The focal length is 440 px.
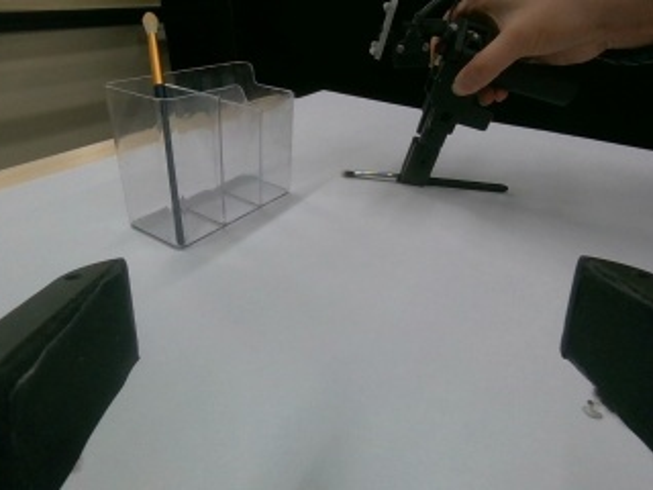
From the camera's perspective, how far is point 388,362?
225 millimetres

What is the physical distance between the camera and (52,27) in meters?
0.996

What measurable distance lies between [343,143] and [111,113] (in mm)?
288

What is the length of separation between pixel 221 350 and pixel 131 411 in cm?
5.1

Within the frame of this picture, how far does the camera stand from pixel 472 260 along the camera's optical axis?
316 mm

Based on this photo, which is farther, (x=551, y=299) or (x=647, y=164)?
(x=647, y=164)

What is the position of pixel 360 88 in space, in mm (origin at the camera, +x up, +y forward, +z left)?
(471, 1336, -100)

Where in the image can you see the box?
(205, 154)

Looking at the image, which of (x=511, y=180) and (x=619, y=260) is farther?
(x=511, y=180)

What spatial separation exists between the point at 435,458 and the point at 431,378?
0.142 ft

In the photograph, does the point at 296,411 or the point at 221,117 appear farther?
the point at 221,117

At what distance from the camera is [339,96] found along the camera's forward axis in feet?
2.300

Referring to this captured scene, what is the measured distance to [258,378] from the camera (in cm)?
20.8

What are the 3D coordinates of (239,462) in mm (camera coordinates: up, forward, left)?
(-85, 171, 34)

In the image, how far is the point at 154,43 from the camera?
289 mm

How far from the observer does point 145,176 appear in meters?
0.280

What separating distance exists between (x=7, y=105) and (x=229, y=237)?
143.7 cm

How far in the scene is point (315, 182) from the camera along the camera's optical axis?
41.1cm
